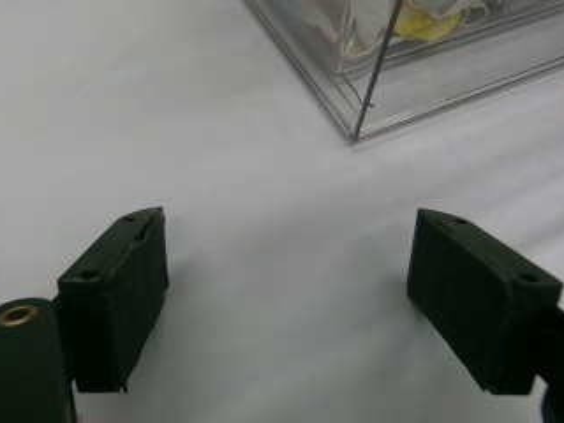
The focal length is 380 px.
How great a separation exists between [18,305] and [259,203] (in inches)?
2.88

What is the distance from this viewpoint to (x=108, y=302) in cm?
6.3

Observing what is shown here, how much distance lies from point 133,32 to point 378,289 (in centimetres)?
14.4

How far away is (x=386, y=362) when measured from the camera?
0.327 feet

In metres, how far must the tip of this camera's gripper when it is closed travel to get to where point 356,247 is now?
0.02

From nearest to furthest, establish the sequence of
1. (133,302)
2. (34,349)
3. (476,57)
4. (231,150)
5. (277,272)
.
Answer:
1. (34,349)
2. (133,302)
3. (277,272)
4. (231,150)
5. (476,57)

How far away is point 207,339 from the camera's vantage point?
0.10 meters

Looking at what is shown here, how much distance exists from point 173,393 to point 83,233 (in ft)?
0.18

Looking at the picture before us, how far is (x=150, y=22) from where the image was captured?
165 millimetres

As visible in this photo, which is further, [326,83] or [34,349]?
[326,83]

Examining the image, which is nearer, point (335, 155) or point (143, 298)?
point (143, 298)

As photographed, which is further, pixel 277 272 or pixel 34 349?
pixel 277 272

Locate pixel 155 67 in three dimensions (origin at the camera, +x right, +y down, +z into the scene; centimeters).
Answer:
(-5.1, -5.8, 15.0)

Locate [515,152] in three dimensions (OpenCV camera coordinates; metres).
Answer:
(0.080, -0.020, 0.138)

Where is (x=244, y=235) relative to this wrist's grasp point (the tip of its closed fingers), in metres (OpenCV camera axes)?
(-0.012, 0.000, 0.001)

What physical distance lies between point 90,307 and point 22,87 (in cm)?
12.3

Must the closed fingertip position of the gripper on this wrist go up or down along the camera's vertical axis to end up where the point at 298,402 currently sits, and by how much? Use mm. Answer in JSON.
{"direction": "down", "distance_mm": 39}

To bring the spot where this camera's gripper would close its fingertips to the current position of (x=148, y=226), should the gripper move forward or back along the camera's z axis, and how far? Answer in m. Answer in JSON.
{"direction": "back", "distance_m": 0.029}

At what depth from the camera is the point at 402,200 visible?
0.12m

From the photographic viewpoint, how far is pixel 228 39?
0.16m

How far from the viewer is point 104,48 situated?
0.15 m

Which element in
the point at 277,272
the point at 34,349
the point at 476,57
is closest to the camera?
the point at 34,349

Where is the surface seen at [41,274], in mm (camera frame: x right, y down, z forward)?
(-70, 18, 105)

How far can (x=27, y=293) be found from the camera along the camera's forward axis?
0.334 feet

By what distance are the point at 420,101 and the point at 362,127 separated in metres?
0.03

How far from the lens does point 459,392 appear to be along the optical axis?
97 mm

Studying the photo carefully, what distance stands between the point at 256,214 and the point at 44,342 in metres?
0.07
